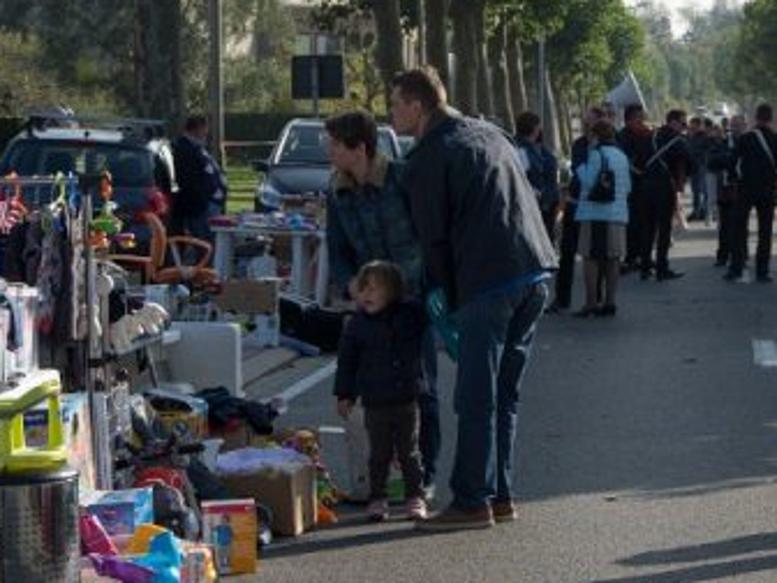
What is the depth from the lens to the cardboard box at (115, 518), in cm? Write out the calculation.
Edge pixels: (84, 504), (153, 504)
Actual size across the line of sight ≈ 25.7 cm
Apparent size = 153 - 84 = 69 px
Focal length ≈ 2310 px
Depth = focal length × actual size / apparent size = 2310 × 25.7 / 69 = 860.4 cm
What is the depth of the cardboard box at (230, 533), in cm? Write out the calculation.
Edge pixels: (231, 498), (230, 575)
Actual size across the line of sight ≈ 31.7 cm
Apparent size = √((231 - 230)² + (575 - 498)²) = 77 px
Depth = focal length × actual size / apparent size = 2310 × 31.7 / 77 = 951.0 cm
